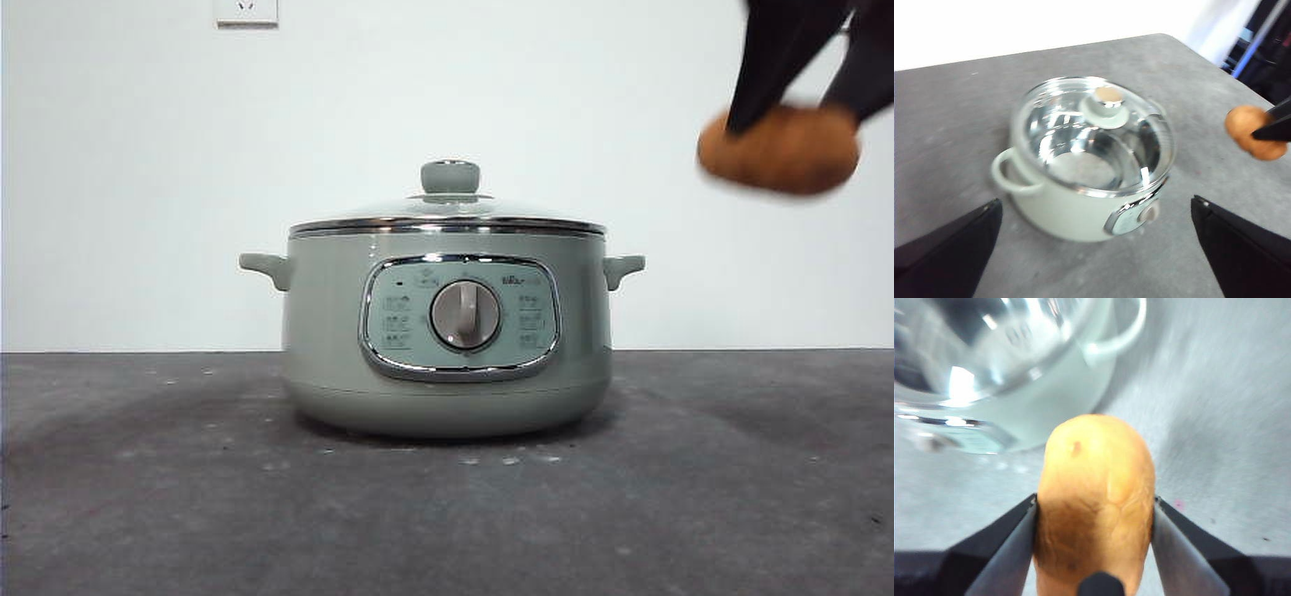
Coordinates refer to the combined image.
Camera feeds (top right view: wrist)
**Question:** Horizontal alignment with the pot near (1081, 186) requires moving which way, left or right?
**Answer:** left

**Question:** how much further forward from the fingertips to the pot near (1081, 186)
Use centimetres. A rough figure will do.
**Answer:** 18cm

